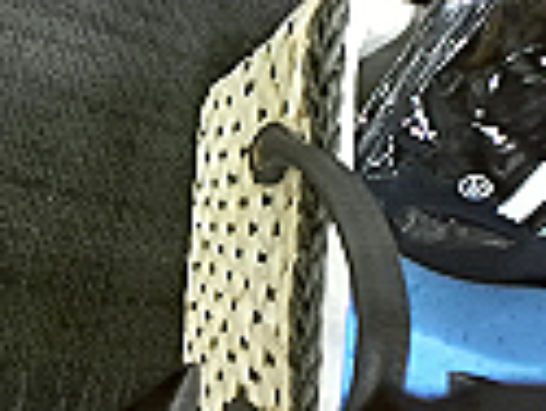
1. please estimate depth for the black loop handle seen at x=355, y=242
0.109 m
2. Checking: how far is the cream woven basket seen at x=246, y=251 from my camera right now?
0.210 m
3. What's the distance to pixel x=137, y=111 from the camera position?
0.287 m
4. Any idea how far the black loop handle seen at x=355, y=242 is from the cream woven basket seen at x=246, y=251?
0.108 m
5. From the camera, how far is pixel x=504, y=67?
0.186 m
